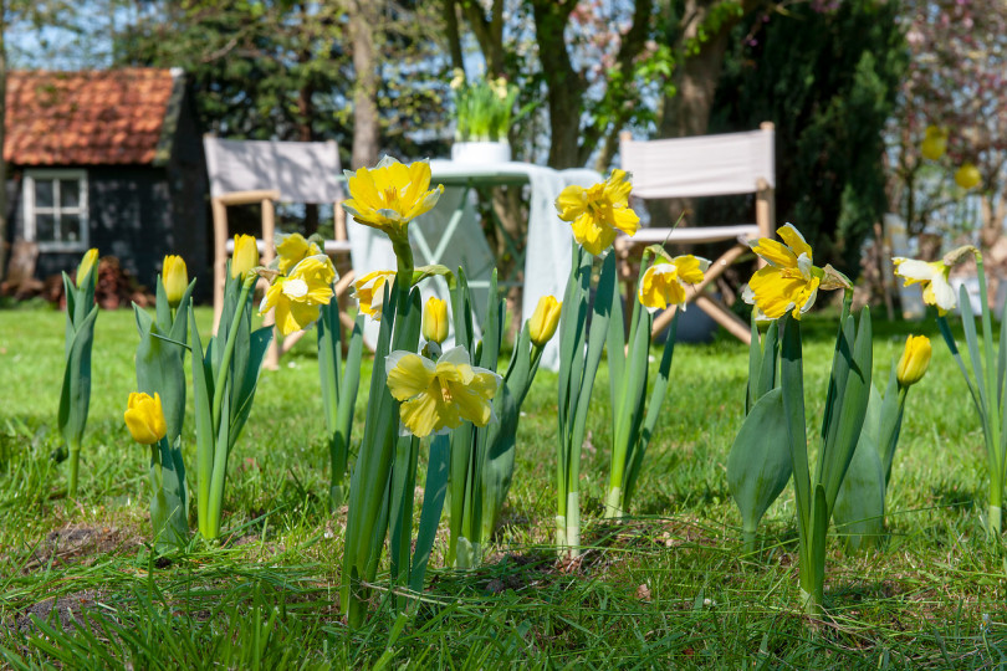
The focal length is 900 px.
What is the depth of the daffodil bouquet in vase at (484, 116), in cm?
382.0
